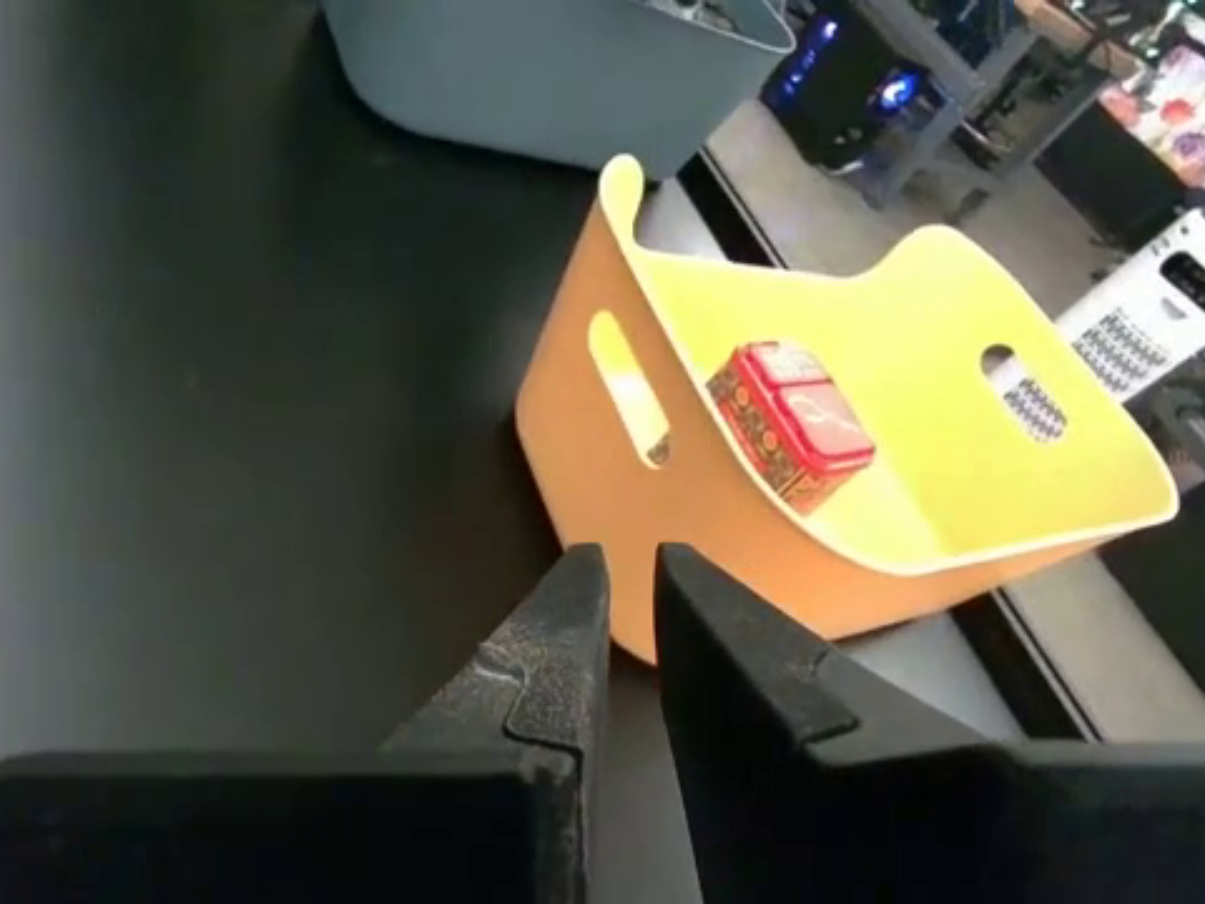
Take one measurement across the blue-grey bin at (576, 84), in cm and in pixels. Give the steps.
True size ~ 24.3 cm
Edges: (355, 89), (756, 89)
Size in the image = 756 - 355 = 401 px
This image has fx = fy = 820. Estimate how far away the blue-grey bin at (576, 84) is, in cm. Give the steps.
Depth = focal length * true size / size in the image = 820 * 24.3 / 401 = 49.7 cm
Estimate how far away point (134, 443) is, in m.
0.27
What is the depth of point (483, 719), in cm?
6.2
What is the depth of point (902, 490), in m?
0.46
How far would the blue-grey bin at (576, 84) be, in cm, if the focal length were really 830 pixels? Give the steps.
Depth = focal length * true size / size in the image = 830 * 24.3 / 401 = 50.3 cm
